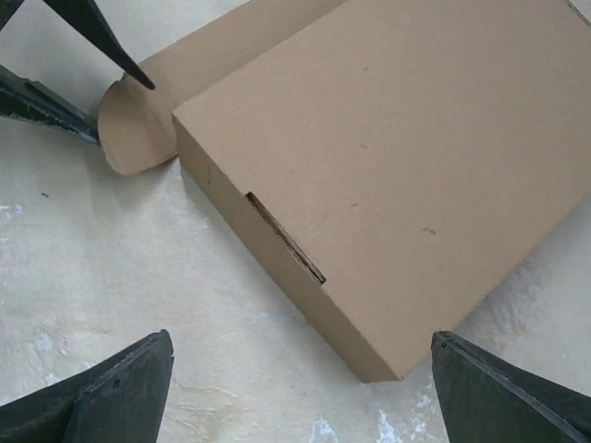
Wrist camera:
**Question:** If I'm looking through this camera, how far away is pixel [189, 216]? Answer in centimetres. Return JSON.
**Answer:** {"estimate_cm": 31.3}

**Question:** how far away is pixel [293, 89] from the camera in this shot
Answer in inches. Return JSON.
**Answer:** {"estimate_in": 11.0}

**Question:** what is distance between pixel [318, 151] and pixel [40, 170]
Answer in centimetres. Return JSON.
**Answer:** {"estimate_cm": 17.2}

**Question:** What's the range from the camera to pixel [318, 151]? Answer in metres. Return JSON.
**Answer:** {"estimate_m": 0.269}

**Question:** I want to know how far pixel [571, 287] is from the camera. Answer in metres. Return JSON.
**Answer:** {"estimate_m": 0.335}

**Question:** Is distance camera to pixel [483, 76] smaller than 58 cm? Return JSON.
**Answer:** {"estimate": true}

